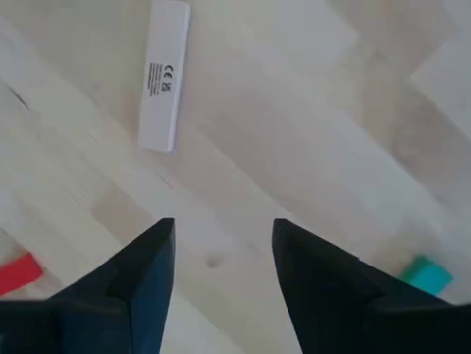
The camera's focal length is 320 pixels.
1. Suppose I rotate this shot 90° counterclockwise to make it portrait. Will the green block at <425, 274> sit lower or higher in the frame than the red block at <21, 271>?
higher
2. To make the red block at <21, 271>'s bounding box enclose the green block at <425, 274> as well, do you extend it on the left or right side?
right
